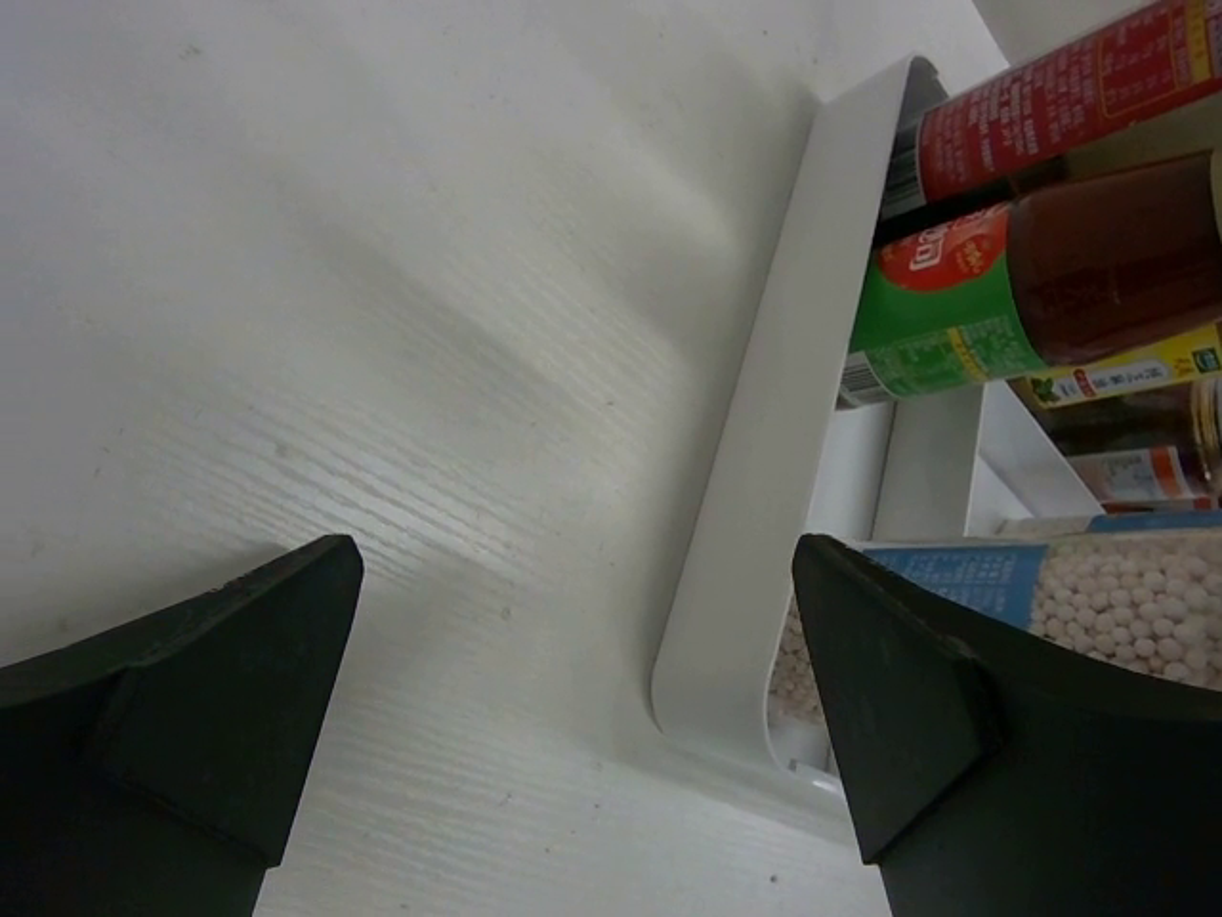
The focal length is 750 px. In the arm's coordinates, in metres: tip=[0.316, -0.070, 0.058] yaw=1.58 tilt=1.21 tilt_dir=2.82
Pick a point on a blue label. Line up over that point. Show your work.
Blue label: at (990, 581)
Where the gripper would land: (459, 564)
Gap right in the image: about 0.092 m
Gap up in the image: about -0.006 m
Image right, in the arm's axes = (cos(yaw), sin(yaw)) = (cos(1.58), sin(1.58)) = (-0.009, 1.000)
Image up, in the arm's axes = (-sin(yaw), cos(yaw)) = (-1.000, -0.009)
Move = gap right * image right + gap up * image up = 0.092 * (-0.009, 1.000) + (-0.006) * (-1.000, -0.009) = (0.005, 0.092) m
Goal = tip + move = (0.316, -0.070) + (0.005, 0.092) = (0.321, 0.022) m
Distance to move = sqrt(0.005^2 + 0.092^2) = 0.092 m
Lined up before the move (within 0.02 m)? 0.092 >= 0.02, so no
